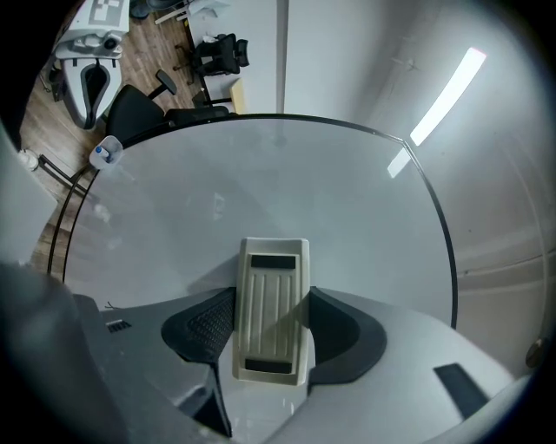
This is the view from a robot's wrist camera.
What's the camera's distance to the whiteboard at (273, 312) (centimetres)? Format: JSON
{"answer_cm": 6}

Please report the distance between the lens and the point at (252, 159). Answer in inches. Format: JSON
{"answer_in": 7}

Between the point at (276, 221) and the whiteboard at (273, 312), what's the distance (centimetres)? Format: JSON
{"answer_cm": 9}

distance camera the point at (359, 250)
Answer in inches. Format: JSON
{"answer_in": 5}

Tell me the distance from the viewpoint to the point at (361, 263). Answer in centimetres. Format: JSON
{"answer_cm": 12}

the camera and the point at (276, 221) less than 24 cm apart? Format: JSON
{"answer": true}

